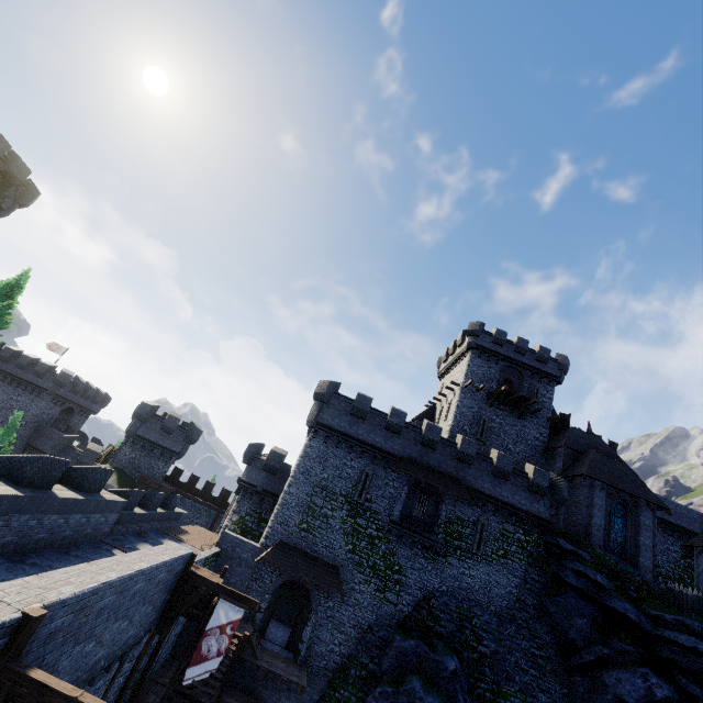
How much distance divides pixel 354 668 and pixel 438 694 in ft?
17.6

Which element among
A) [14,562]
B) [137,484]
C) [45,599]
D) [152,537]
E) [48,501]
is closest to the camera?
[45,599]

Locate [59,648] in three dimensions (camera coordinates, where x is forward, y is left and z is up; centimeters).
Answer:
(750, 622, -634)

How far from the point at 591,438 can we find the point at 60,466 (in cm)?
4060

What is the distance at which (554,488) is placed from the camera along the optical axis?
2762 cm

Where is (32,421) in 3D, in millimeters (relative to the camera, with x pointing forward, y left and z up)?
(43500, 39490, -8632)

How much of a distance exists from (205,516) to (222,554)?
629 inches

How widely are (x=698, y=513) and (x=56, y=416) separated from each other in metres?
80.2

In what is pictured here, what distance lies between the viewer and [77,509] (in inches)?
481

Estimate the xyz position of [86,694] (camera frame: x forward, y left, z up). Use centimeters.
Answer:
(570, 430, -557)

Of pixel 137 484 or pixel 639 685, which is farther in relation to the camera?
pixel 137 484

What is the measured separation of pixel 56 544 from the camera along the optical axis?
39.1ft

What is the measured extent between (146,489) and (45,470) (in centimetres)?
2970

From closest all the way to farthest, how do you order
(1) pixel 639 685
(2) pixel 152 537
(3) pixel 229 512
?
(2) pixel 152 537 < (1) pixel 639 685 < (3) pixel 229 512

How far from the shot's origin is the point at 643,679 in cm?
2022

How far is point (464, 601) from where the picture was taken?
24.1 meters

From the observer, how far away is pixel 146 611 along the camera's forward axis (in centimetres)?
1207

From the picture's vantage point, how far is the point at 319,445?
89.4 feet

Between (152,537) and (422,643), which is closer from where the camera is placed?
(152,537)

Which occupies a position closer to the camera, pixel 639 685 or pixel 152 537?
pixel 152 537

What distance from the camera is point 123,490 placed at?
16.8 m

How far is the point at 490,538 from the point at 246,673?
1814 centimetres

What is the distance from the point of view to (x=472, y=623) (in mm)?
23312
